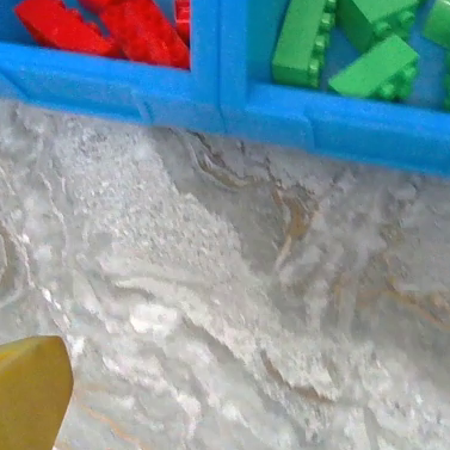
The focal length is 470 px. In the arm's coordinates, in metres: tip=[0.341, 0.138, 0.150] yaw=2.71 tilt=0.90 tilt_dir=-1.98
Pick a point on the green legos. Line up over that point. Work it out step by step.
Green legos: at (387, 7)
Spot straight below the gripper: (305, 386)
Gap right in the image ≈ 0.050 m
Gap up in the image ≈ 0.187 m
Image right, in the arm's axes = (cos(yaw), sin(yaw)) = (cos(2.71), sin(2.71)) = (-0.908, 0.418)
Image up, in the arm's axes = (-sin(yaw), cos(yaw)) = (-0.418, -0.908)
Move = gap right × image right + gap up × image up = 0.050 × (-0.908, 0.418) + 0.187 × (-0.418, -0.908) = (-0.124, -0.149) m
New position = tip + move = (0.341, 0.138) + (-0.124, -0.149) = (0.217, -0.011) m
Distance to move = √((-0.124)² + (-0.149)²) = 0.194 m
Lined up before the move (within 0.02 m)? 0.194 ≥ 0.02, so no
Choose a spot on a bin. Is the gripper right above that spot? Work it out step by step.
Bin: at (387, 133)
Spot straight below the gripper: (305, 386)
Gap right in the image ≈ 0.039 m
Gap up in the image ≈ 0.099 m
Image right, in the arm's axes = (cos(yaw), sin(yaw)) = (cos(2.71), sin(2.71)) = (-0.908, 0.418)
Image up, in the arm's axes = (-sin(yaw), cos(yaw)) = (-0.418, -0.908)
Move = gap right × image right + gap up × image up = 0.039 × (-0.908, 0.418) + 0.099 × (-0.418, -0.908) = (-0.077, -0.074) m
New position = tip + move = (0.341, 0.138) + (-0.077, -0.074) = (0.264, 0.064) m
Distance to move = √((-0.077)² + (-0.074)²) = 0.107 m
Lined up (within 0.02 m)? 0.107 ≥ 0.02, so no
